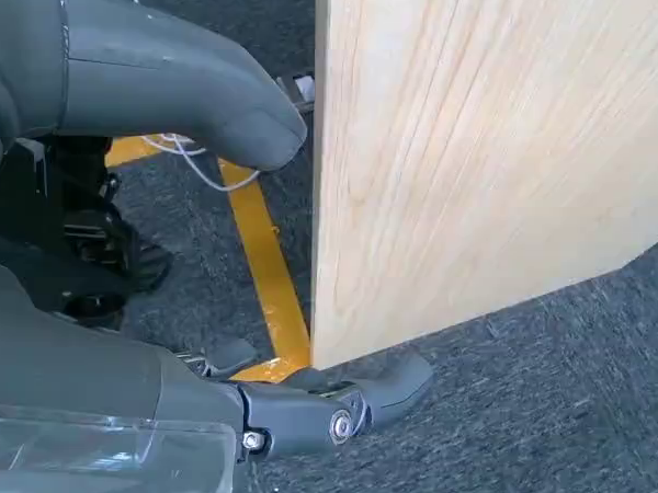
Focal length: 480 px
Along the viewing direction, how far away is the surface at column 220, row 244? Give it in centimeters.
About 81.0 cm.
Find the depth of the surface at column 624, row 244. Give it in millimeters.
It's 678 mm away.
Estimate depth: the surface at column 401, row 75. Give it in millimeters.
It's roughly 230 mm from the lens.
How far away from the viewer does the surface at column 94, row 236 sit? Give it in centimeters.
I'd say 35.8 cm.
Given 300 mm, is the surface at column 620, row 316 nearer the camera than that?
No
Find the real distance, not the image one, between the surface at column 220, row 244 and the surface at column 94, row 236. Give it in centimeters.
My estimate is 45.2 cm.
